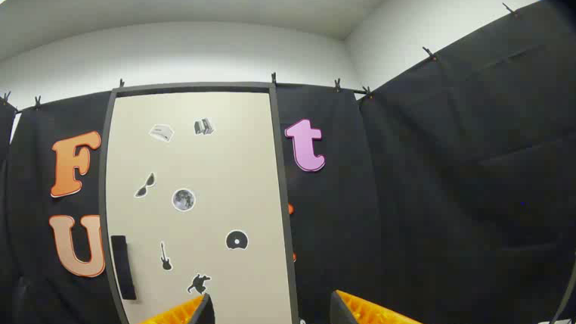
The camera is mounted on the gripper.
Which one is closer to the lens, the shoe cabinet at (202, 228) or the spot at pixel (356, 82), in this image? shoe cabinet at (202, 228)
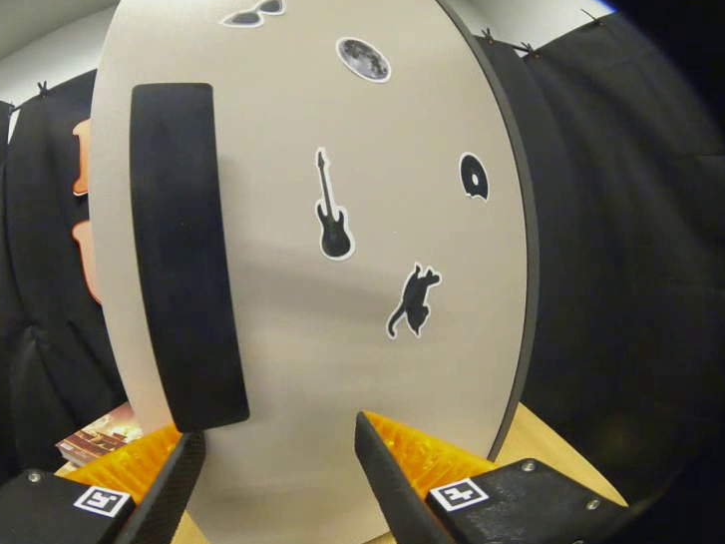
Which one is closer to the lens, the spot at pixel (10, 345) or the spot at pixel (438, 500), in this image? spot at pixel (438, 500)
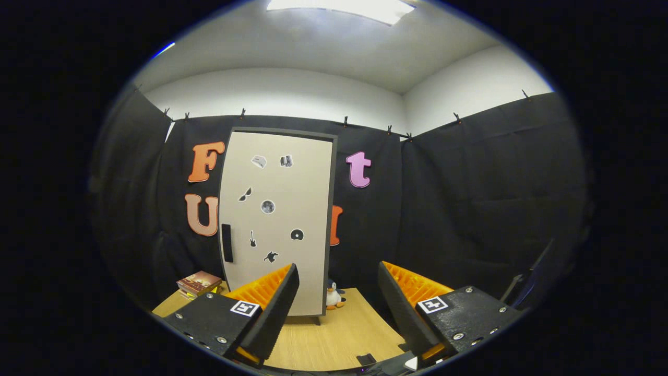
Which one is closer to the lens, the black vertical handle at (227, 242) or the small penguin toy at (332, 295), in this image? black vertical handle
